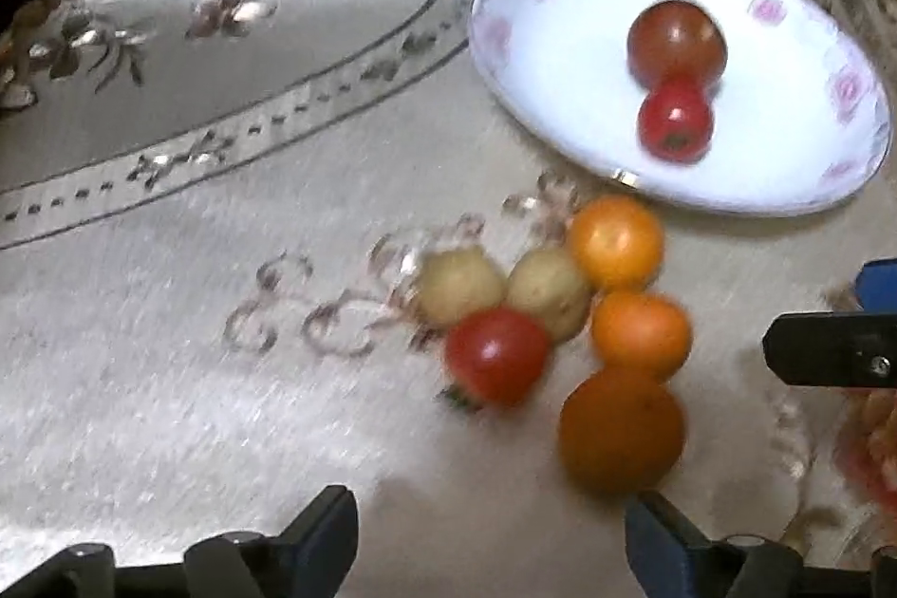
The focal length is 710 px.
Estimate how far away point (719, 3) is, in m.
0.314
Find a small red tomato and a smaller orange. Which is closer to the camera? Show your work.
Small red tomato: at (675, 122), depth ≈ 24.7 cm
Smaller orange: at (642, 333), depth ≈ 20.3 cm
Depths: 20.3 < 24.7
Closer to the camera: smaller orange
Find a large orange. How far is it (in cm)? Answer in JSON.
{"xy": [620, 431], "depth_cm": 18.6}
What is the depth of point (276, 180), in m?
0.249
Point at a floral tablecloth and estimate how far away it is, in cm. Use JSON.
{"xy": [105, 364], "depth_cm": 20.2}
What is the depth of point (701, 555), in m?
0.101
